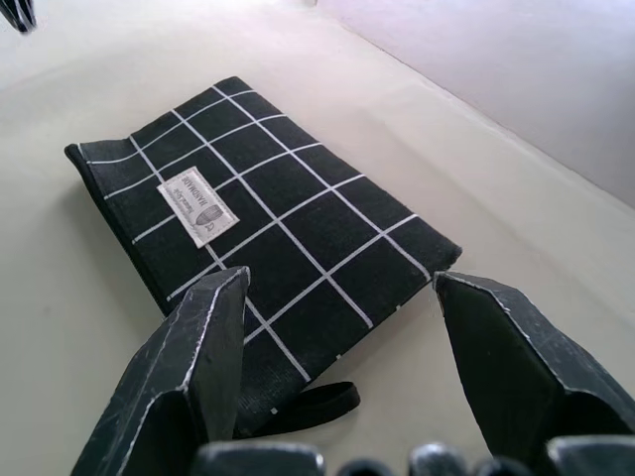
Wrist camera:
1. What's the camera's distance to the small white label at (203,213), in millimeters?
About 213 mm from the camera.
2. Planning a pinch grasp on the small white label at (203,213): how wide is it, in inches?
My estimate is 1.0 in.
